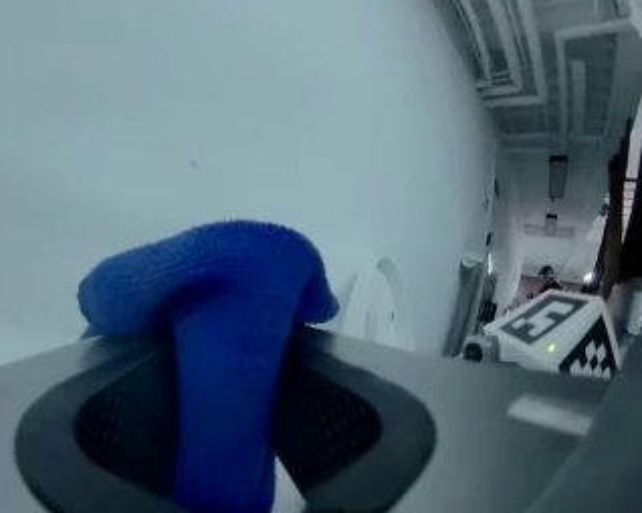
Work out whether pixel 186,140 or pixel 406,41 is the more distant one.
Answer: Pixel 406,41
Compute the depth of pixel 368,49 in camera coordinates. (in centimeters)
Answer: About 95.2 cm
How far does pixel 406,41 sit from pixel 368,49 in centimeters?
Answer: About 39.1 cm
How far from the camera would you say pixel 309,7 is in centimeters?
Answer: About 69.9 cm
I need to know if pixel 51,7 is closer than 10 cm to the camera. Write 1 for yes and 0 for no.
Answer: 0
